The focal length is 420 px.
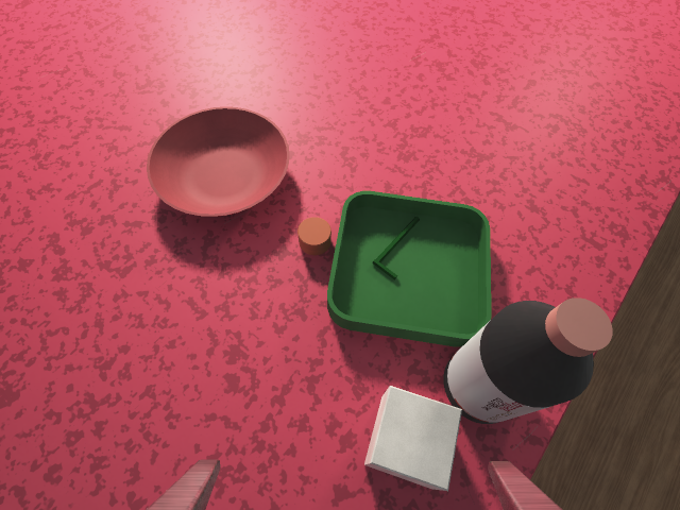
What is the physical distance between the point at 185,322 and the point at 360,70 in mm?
404

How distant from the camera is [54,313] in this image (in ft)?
1.313

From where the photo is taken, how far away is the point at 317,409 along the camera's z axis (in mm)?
366

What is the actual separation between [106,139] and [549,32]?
63.9 centimetres

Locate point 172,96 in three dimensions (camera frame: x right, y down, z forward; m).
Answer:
(-0.218, -0.207, 0.541)

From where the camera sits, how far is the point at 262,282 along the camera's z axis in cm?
42.1

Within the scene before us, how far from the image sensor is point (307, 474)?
342 millimetres

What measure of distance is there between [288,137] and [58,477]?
15.93 inches

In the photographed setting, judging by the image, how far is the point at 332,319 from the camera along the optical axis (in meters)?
0.405

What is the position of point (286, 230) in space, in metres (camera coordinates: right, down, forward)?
(-0.058, -0.027, 0.451)

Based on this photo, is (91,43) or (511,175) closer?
(511,175)

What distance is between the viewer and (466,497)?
33.7cm

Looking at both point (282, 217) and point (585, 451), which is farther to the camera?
point (585, 451)

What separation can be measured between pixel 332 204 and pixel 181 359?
0.223 metres

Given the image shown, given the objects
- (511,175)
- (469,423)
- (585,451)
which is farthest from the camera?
(585,451)

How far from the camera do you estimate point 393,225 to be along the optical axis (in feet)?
1.486

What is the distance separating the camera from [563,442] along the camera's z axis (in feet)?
3.896

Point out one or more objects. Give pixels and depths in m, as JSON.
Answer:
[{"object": "bottle", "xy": [527, 359], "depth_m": 0.250}, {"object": "cylinder", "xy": [315, 236], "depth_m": 0.422}, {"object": "hex key", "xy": [392, 247], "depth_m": 0.435}, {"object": "tray", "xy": [421, 265], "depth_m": 0.431}, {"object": "cube", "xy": [414, 439], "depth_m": 0.304}, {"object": "bowl", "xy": [218, 162], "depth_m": 0.487}]
